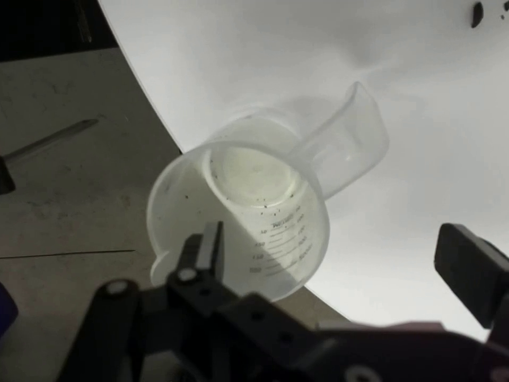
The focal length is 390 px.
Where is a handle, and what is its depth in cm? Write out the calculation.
Location: (345, 146)
Endpoints: (326, 121), (368, 170)
Apparent size = √((368 − 326)² + (170 − 121)²) = 65 px
Real size ≈ 4.2 cm
Distance = focal length × real size / apparent size = 390 × 4.2 / 65 = 25.2 cm
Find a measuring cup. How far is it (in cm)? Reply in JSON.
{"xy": [256, 179], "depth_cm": 26.0}
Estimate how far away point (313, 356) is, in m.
0.08
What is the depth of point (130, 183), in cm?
114.0
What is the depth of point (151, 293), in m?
0.12
